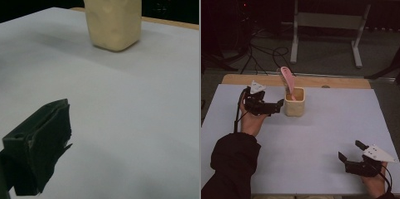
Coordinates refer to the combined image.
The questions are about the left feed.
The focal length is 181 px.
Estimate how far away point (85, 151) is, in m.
0.18
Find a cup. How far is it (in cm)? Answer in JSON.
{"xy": [114, 22], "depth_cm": 29.6}
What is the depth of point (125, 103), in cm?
22.7
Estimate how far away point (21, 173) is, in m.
0.06
